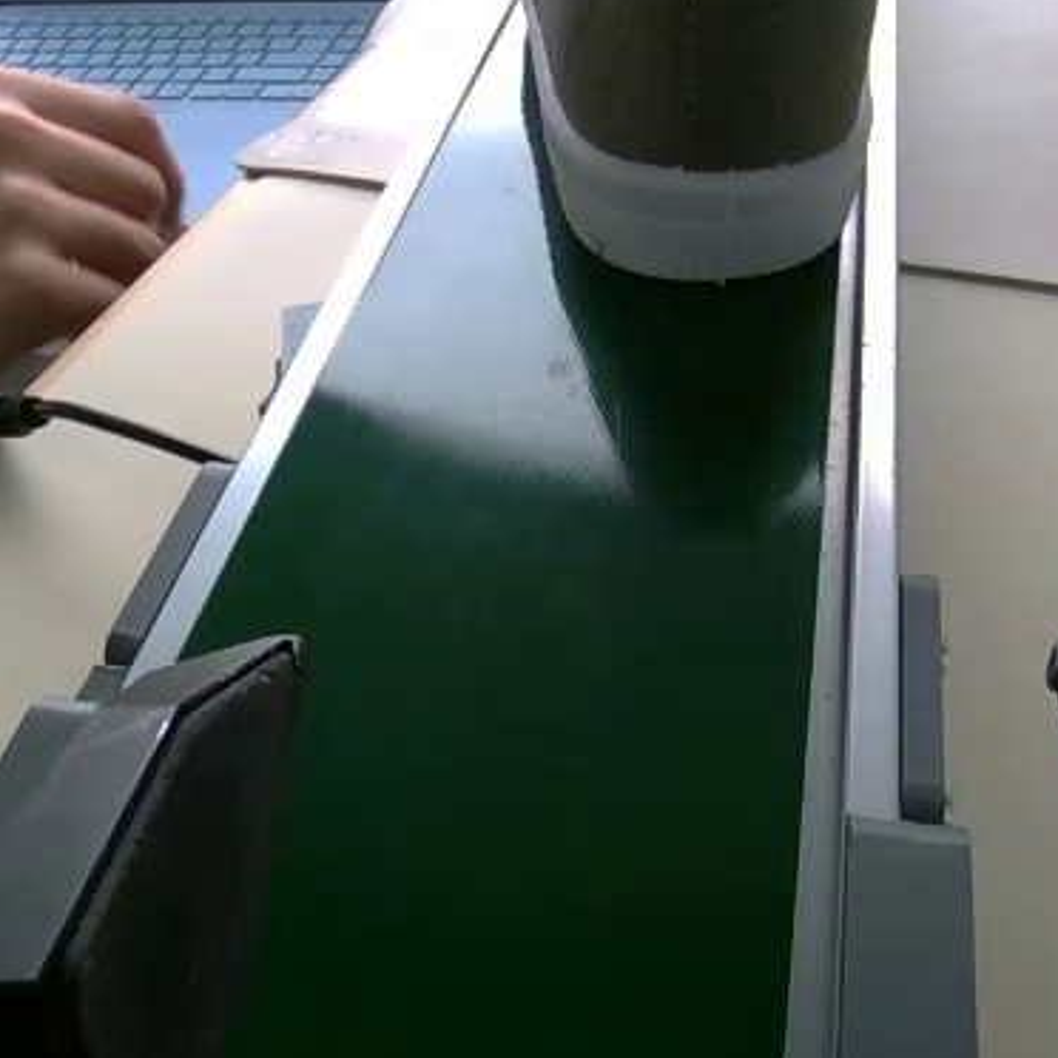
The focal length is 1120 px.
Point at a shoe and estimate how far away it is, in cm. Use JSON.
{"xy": [698, 63], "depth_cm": 16.8}
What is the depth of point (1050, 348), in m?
0.270
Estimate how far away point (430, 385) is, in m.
0.181
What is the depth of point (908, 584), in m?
0.151
